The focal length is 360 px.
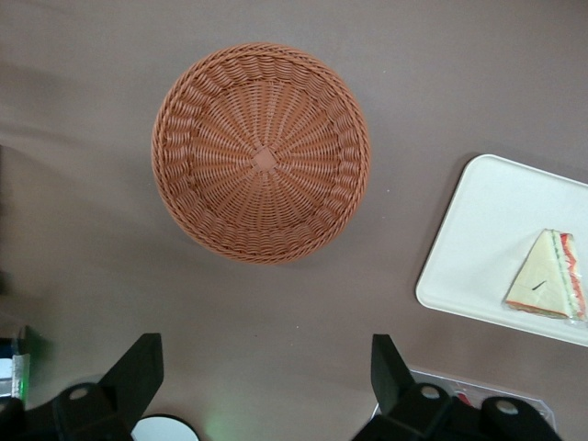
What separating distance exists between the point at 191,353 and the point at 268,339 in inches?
5.39

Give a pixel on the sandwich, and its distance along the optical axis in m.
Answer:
[547, 285], 0.541 m

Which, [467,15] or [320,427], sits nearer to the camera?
[467,15]

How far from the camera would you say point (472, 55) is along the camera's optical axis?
50.2 centimetres

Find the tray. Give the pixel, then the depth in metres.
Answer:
(478, 248), 0.581 metres

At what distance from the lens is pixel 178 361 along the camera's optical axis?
2.042 ft

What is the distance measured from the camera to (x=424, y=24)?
0.489 meters

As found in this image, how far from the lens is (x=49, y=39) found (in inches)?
18.77

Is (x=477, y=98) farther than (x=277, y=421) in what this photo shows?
No

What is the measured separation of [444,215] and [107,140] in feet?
1.721

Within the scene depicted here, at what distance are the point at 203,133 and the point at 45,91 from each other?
22.5cm

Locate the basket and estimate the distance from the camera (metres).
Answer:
(262,161), 0.515 metres

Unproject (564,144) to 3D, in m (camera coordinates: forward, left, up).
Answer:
(0.542, -0.410, 0.123)

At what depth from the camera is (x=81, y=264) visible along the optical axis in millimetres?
566

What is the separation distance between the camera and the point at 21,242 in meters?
0.552

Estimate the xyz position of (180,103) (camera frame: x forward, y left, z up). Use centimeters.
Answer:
(46.5, 15.2, 16.0)

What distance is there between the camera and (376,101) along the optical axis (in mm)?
515

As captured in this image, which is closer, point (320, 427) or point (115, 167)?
point (115, 167)

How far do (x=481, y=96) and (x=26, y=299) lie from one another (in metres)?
0.779

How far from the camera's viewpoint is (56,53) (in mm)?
482
